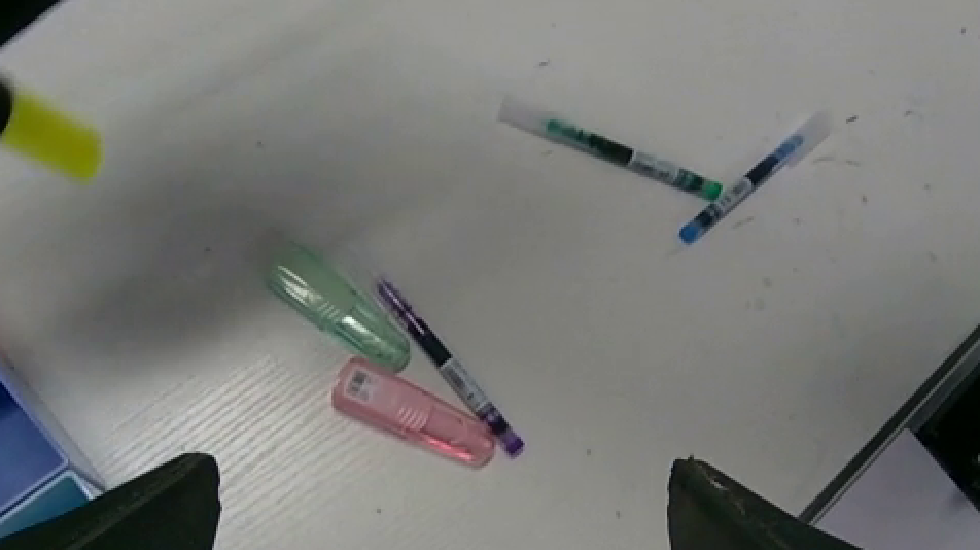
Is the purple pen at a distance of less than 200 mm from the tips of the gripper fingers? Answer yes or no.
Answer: no
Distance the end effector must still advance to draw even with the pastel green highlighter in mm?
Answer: 206 mm
